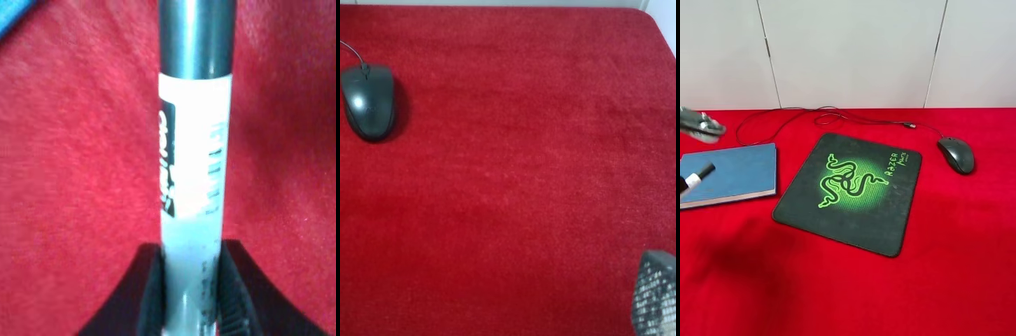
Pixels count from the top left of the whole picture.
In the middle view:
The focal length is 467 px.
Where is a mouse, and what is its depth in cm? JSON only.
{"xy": [369, 101], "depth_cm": 47.5}
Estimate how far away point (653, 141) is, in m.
0.496
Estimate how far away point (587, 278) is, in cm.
39.0
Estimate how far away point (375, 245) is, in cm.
40.5
